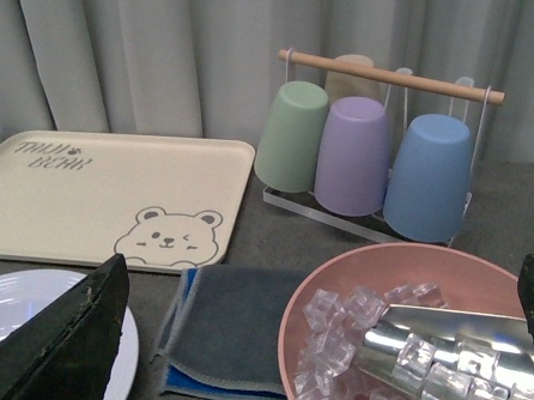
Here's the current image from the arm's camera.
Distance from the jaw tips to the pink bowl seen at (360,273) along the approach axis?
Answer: 20.9 cm
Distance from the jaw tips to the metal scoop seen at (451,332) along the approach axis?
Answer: 14.3 cm
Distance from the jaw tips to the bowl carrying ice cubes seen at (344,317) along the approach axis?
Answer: 16.7 cm
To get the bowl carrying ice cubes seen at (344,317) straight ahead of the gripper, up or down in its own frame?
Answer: down
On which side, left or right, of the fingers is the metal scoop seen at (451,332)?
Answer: right
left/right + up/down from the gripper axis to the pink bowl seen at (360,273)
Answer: right by 6.0 cm, down by 19.9 cm
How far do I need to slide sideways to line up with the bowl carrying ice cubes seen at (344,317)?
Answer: right by 4.2 cm
